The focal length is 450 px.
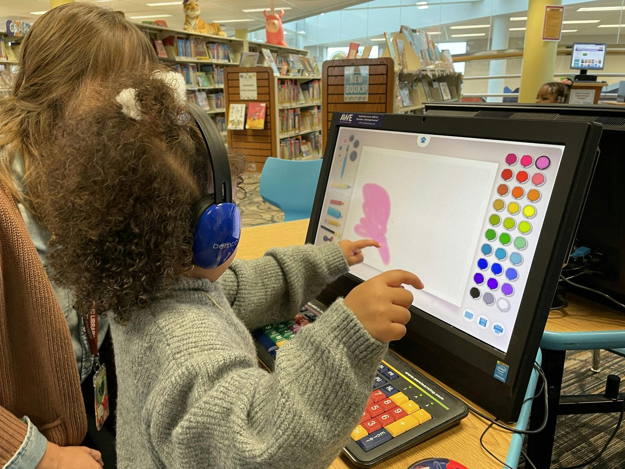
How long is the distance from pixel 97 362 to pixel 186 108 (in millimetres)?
580

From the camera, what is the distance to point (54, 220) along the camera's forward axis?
49 cm

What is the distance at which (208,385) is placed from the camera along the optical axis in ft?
1.46

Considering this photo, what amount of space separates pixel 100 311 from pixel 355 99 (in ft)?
11.1

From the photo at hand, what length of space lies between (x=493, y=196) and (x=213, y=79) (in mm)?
5659

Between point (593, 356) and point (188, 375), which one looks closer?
point (188, 375)

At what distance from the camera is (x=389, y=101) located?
3510 millimetres

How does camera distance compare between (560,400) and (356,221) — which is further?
(560,400)

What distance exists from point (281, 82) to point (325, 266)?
17.0ft

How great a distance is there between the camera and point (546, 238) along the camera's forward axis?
1.75 ft

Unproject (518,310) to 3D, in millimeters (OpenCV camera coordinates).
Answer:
(251, 92, 553)

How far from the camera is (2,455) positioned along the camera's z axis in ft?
2.17

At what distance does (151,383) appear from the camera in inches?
19.4

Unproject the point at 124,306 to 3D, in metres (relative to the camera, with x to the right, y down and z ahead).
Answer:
(-0.21, 0.08, 0.49)

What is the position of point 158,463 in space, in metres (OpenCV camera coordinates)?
(-0.18, 0.26, 0.51)

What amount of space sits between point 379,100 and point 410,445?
3.31 metres

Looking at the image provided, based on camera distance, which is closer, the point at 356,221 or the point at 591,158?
the point at 591,158

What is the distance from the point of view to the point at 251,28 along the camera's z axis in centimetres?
1290

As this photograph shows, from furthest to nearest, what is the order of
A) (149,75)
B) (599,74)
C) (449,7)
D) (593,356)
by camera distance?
1. (449,7)
2. (599,74)
3. (593,356)
4. (149,75)

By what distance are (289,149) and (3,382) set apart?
208 inches

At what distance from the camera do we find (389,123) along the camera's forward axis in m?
0.78

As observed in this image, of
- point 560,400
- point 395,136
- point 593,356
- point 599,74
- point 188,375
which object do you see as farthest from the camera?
point 599,74

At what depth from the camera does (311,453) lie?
1.39 ft
